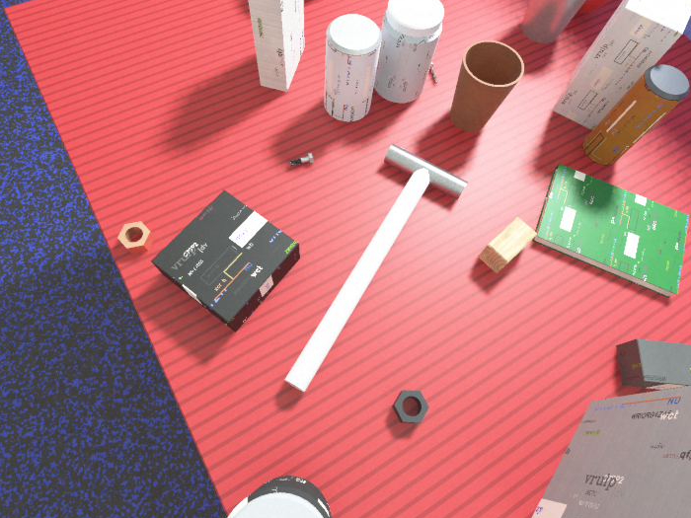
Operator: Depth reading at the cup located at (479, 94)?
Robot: 55.1 centimetres.
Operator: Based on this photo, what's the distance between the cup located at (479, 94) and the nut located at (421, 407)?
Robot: 38.5 centimetres.
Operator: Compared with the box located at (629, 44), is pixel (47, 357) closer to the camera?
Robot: No.
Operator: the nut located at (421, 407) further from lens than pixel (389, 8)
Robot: No.
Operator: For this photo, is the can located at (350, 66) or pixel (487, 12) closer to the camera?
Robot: The can located at (350, 66).
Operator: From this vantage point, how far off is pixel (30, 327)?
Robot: 119.4 centimetres.
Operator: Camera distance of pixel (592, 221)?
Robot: 56.5 centimetres.
